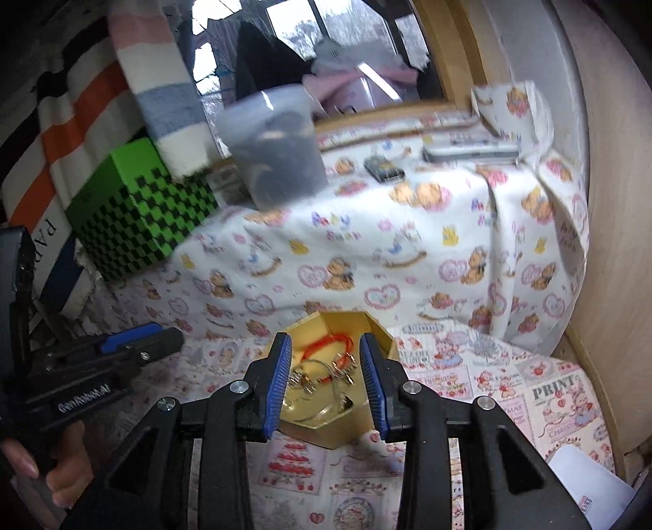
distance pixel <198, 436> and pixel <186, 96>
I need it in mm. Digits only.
322
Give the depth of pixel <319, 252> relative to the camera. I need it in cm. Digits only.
22
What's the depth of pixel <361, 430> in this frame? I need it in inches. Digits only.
6
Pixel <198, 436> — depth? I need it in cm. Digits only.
6
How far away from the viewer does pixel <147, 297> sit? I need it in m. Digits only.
0.30
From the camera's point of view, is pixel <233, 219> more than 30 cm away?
No.
